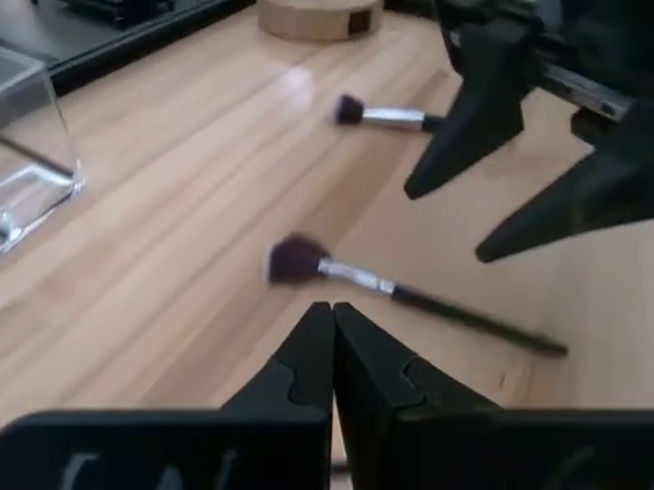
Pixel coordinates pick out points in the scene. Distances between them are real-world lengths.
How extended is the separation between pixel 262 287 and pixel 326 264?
38 mm

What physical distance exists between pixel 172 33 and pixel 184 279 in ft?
1.07

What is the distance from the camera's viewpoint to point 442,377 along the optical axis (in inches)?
2.75

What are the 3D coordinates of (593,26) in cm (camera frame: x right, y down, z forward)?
(11.0, -9.1, 19.2)

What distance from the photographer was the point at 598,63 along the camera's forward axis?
19.0 centimetres

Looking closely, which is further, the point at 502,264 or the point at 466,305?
the point at 502,264

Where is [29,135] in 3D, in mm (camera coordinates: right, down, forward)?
(-221, -82, 310)

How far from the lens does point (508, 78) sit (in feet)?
0.70

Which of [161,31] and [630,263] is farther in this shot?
[161,31]

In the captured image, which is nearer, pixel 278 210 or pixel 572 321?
pixel 572 321

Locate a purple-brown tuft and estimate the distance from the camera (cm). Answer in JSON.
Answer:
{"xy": [299, 259], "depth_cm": 24.1}

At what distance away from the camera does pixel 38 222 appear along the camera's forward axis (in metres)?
0.25

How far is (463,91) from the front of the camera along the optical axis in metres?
0.21

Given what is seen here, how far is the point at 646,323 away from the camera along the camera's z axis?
23.0 cm

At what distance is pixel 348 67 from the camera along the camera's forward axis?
41.8 centimetres

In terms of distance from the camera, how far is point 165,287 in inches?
8.71

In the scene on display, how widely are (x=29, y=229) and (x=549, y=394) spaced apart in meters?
0.28

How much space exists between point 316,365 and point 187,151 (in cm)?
26.7
